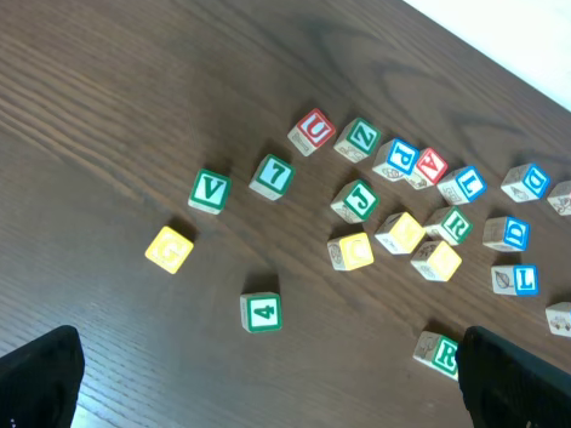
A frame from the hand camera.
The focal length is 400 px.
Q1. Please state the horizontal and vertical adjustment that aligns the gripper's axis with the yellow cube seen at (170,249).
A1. Left: 8.1 cm, then down: 10.3 cm.

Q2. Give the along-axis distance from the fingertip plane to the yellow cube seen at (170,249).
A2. 21.3 cm.

